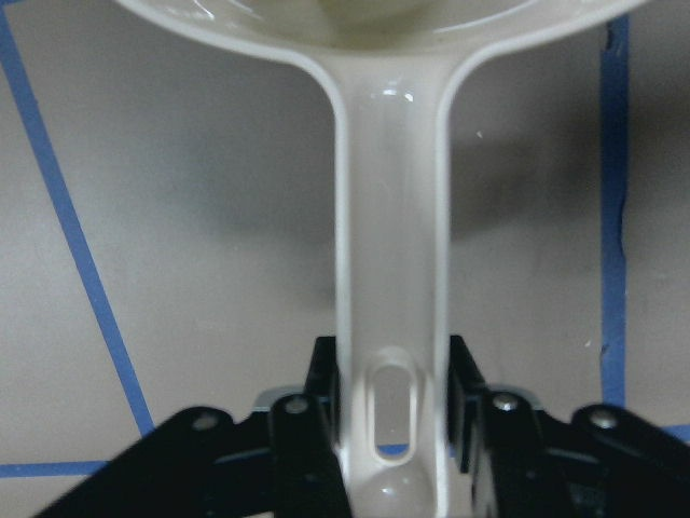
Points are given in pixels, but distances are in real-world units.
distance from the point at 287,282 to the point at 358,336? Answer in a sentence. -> distance from the point at 287,282 to the point at 358,336 is roughly 0.084 m
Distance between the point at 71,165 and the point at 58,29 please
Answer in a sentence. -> The point at 58,29 lies at a distance from the point at 71,165 of about 0.058 m.
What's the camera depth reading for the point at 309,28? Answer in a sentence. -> The point at 309,28 appears at a camera distance of 0.176 m.
